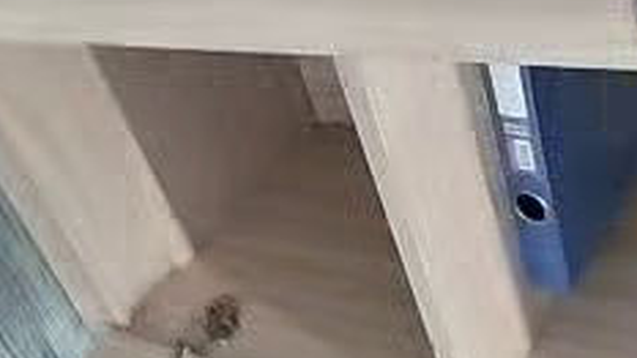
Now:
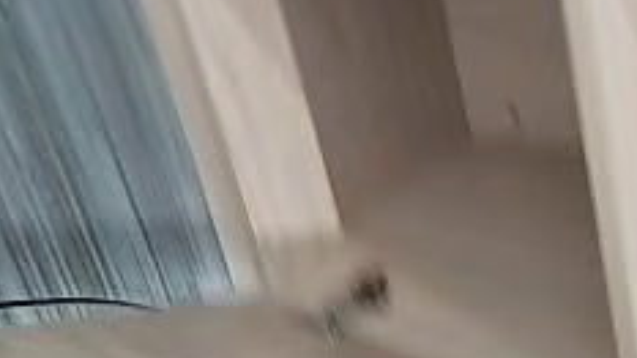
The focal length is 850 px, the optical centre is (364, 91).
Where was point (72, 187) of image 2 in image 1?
out of view
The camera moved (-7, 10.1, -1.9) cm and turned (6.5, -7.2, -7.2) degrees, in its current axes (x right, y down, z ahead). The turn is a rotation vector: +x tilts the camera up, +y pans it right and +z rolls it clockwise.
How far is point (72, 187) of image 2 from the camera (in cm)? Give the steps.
Match in image 1: out of view, so can't triangulate
Depth by eye: about 72.7 cm
